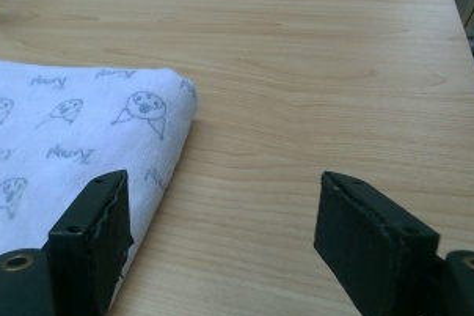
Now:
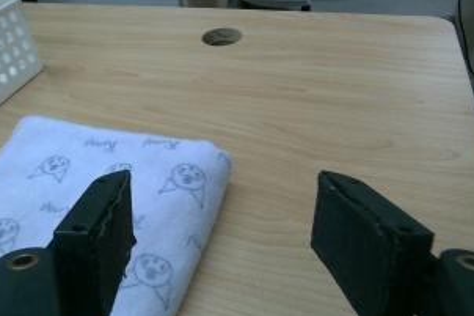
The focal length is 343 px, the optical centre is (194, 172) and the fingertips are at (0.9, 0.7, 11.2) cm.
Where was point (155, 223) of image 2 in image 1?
[107, 156]
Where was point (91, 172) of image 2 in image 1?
[38, 111]
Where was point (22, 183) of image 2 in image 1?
out of view
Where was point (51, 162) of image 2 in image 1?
out of view
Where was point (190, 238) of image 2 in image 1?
[148, 172]
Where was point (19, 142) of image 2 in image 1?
out of view
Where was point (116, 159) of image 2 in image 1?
[67, 96]
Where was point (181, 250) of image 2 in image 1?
[137, 186]
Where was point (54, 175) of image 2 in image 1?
out of view
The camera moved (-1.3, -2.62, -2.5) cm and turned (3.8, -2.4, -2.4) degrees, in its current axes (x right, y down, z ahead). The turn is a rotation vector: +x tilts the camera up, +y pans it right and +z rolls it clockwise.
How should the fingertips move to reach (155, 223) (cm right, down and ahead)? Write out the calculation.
In image 1: (107, 156)
Lens distortion: small
Without the rotation = (107, 156) rotated by (-3.8, 2.4, 2.4) degrees = (122, 176)
Shift in y = 176 - 223 = -47 px
Pixels from centre = 176 - 172 = 4 px
Depth = (focal length · move down - pixels from centre · move ahead) / shift = (343 · (-2.62) - 4 · (-2.5)) / (-47) = (-898.66 - (-10)) / (-47) = -888.66 / (-47) = 18.9 cm
Right of the camera = (x - centre x) · depth / focal length = (155 - 194) · 18.9 / 343 = -2.1 cm
Down from the camera = (y - centre y) · depth / focal length = (223 - 172) · 18.9 / 343 = 2.8 cm
From the fingertips = (right, down, depth) - fingertips = (-2.1, 2.8, 18.9) - (0.9, 0.7, 11.2) = (-3.0, 2.1, 7.7) cm
Between the fingers? no
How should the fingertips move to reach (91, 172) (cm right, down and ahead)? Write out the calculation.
In image 1: (38, 111)
Lens distortion: small
Without the rotation = (38, 111) rotated by (-3.8, 2.4, 2.4) degrees = (59, 129)
Shift in y = 129 - 172 = -43 px
Pixels from centre = 129 - 172 = -43 px
Depth = (focal length · move down - pixels from centre · move ahead) / shift = (343 · (-2.62) - (-43) · (-2.5)) / (-43) = (-898.66 - 107.5) / (-43) = -1006.16 / (-43) = 23.4 cm
Right of the camera = (x - centre x) · depth / focal length = (91 - 194) · 23.4 / 343 = -7.0 cm
Down from the camera = (y - centre y) · depth / focal length = (172 - 172) · 23.4 / 343 = 0.0 cm
From the fingertips = (right, down, depth) - fingertips = (-7.0, 0.0, 23.4) - (0.9, 0.7, 11.2) = (-7.9, -0.7, 12.2) cm
Between the fingers? no
